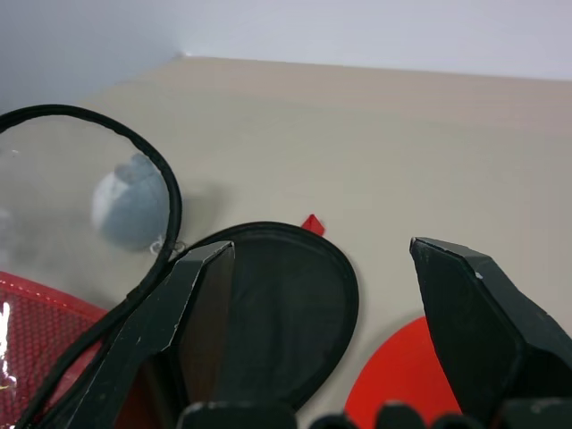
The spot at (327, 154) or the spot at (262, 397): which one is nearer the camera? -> spot at (262, 397)
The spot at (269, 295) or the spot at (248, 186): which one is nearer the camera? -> spot at (269, 295)
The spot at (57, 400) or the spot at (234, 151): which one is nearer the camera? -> spot at (57, 400)
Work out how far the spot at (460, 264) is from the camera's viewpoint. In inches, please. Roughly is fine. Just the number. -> 3
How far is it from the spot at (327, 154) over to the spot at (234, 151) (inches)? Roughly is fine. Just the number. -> 5
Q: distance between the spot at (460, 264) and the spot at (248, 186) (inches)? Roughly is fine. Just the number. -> 13
